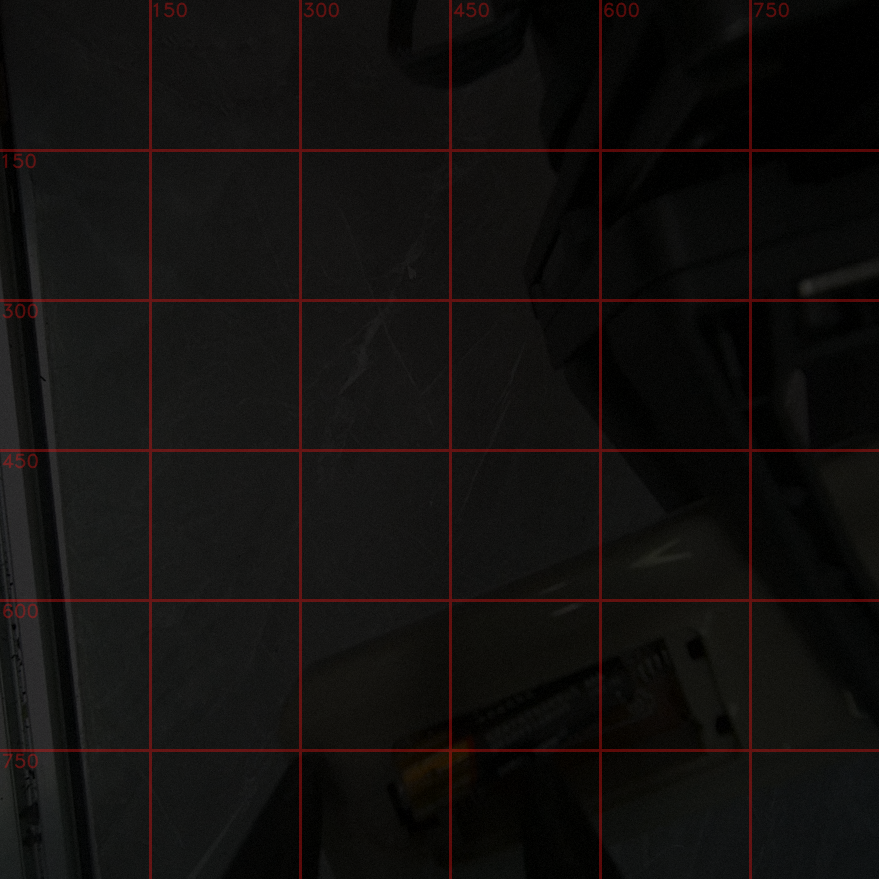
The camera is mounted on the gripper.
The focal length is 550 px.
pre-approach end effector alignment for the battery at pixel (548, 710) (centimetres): right: 2.2, then up: 1.0
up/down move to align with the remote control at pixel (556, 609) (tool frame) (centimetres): up: 2.3
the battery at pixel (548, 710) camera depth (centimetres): 9.6
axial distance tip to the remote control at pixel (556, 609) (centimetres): 1.5
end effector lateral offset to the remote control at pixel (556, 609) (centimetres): right: 2.4
